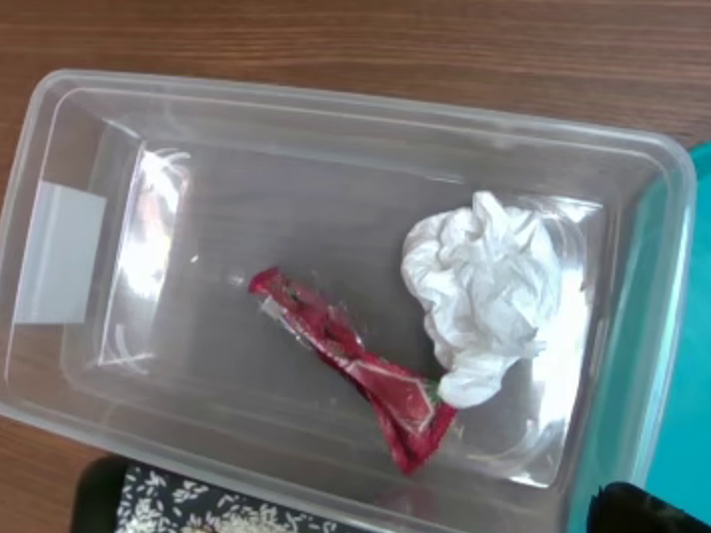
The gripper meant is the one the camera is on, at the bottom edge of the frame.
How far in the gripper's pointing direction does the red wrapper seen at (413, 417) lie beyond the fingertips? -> 215mm
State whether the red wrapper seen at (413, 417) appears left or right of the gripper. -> right
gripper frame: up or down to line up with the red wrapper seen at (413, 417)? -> down
